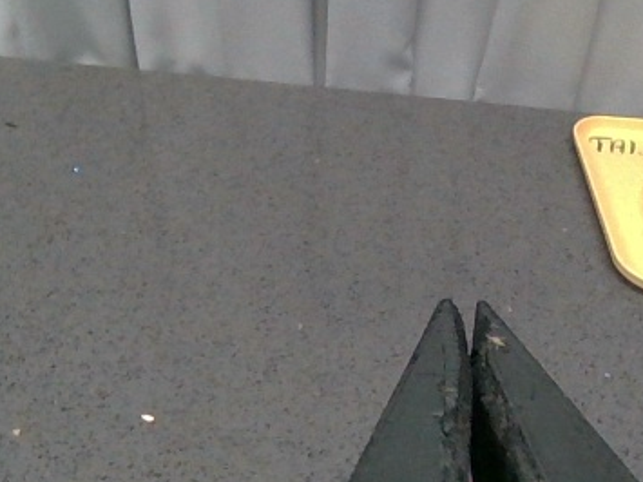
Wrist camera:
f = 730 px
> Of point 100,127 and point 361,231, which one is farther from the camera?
Point 100,127
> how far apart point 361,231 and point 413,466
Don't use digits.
Forty-six centimetres
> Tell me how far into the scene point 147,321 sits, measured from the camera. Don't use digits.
Forty-five centimetres
